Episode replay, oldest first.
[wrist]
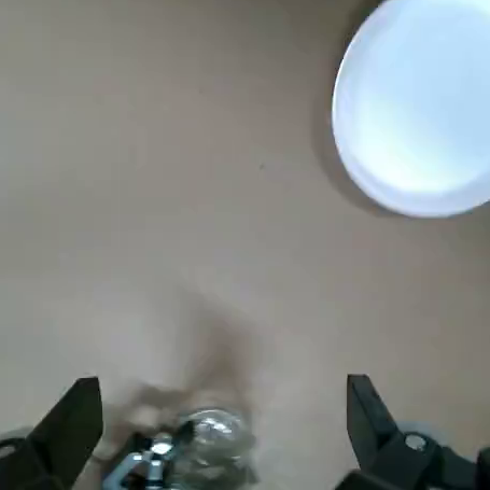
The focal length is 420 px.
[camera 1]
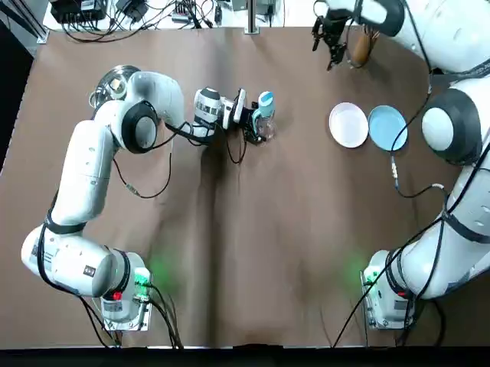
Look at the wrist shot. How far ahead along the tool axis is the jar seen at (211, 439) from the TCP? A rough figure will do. 28cm
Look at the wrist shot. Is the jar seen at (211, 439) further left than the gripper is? yep
